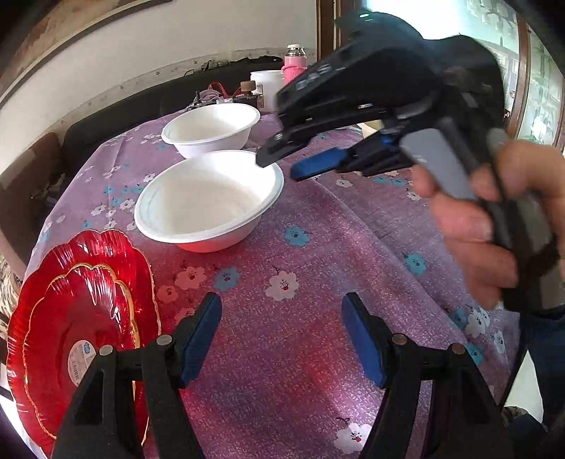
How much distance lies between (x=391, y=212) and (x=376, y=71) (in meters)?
0.168

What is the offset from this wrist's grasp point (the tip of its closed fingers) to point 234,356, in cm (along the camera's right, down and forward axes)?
(-3.0, 4.0, -1.0)

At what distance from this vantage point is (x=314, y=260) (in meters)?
0.173

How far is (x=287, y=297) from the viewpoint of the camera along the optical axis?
151 mm

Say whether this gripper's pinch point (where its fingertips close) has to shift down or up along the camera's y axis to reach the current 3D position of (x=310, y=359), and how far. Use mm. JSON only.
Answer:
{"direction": "down", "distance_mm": 40}

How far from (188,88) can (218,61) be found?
0.385 meters

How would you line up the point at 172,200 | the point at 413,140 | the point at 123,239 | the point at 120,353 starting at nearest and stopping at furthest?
the point at 120,353
the point at 413,140
the point at 123,239
the point at 172,200

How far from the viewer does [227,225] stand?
5.42 inches

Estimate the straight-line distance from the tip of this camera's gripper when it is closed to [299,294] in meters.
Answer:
0.026

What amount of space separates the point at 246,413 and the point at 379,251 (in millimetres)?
161

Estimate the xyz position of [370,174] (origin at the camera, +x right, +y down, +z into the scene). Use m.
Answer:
(0.075, -0.054, 0.168)

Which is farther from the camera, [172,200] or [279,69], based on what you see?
[279,69]

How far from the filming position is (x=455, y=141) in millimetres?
68

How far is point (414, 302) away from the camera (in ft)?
0.454

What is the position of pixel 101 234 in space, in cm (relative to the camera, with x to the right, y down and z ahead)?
(-15.1, -0.3, 13.5)

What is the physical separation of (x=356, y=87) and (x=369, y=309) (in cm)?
13.8

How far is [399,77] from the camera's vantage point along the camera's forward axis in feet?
0.218

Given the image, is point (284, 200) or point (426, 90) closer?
point (426, 90)

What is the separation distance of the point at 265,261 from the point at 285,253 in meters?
0.018

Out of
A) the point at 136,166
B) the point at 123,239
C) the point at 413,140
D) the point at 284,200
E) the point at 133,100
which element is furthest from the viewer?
the point at 133,100

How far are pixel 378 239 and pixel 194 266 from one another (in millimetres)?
163

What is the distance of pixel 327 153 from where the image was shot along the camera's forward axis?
0.172m

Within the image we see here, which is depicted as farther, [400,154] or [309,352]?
[400,154]

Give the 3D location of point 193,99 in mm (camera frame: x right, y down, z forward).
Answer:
(-591, -927, 1140)

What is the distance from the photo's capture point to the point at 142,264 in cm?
11.8

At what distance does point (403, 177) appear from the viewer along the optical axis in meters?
0.264

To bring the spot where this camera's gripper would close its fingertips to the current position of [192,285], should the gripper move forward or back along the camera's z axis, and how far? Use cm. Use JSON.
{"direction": "forward", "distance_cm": 2.8}
